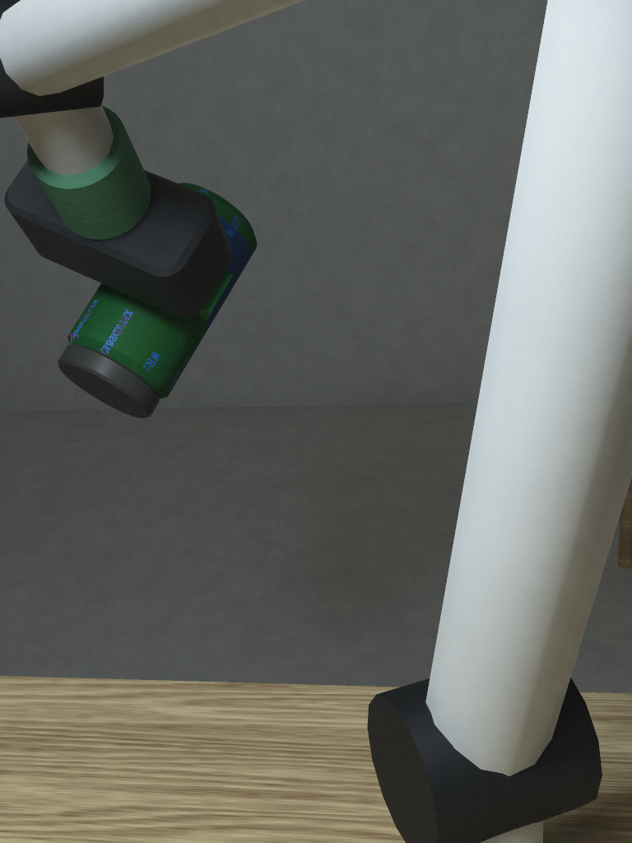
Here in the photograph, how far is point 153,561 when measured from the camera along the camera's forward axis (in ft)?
8.121

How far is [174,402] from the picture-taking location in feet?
10.958

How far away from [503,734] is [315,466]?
2550mm

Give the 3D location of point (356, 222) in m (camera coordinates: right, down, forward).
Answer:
(0.113, -0.552, 3.047)

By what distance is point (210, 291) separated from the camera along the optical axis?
66.7cm

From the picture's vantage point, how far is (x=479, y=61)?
283.8cm

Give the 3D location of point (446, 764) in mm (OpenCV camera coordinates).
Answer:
(40, 106, 340)

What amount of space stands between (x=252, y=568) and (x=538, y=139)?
2.229 metres

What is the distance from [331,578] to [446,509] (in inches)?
15.61

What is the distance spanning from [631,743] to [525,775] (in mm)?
217

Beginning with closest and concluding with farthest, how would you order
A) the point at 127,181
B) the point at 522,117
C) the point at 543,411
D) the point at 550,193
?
1. the point at 550,193
2. the point at 543,411
3. the point at 127,181
4. the point at 522,117

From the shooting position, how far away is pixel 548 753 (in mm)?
349

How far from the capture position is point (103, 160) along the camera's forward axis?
1.894 feet

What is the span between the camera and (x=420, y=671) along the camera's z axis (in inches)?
79.42

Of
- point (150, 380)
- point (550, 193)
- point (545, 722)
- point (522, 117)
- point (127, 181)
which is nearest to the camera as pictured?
point (550, 193)

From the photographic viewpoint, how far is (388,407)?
321.8 centimetres

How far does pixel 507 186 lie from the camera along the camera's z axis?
2.952 meters

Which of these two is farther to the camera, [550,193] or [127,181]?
[127,181]

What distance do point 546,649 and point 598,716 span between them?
280mm

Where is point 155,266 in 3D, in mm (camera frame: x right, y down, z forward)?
(-90, -87, 618)

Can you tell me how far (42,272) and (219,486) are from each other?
92.5cm

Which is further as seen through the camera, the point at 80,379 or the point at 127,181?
the point at 80,379

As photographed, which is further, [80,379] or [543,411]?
[80,379]
